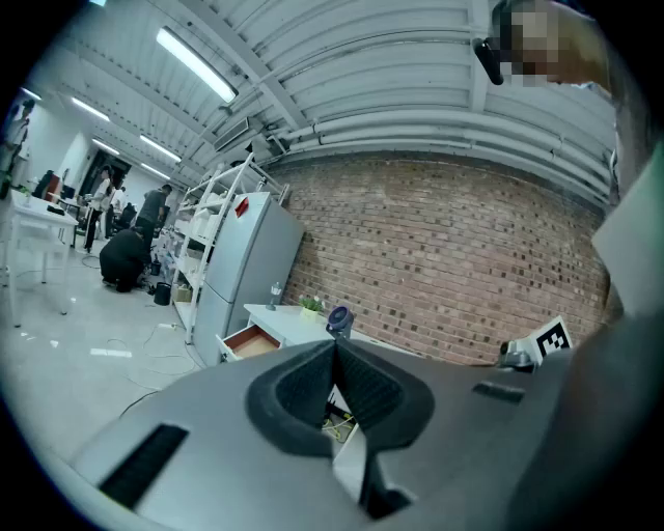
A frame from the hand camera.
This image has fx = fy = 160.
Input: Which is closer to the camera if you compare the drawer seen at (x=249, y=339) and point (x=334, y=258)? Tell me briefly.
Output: Going with the drawer seen at (x=249, y=339).
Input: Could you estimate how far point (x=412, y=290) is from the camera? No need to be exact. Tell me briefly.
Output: Estimated at 1.1 metres.
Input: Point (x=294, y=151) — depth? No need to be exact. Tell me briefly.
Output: About 1.8 metres from the camera.
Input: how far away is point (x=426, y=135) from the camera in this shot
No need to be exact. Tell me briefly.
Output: 1.1 metres.
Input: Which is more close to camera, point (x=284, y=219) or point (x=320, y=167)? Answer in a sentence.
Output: The closer one is point (x=284, y=219).
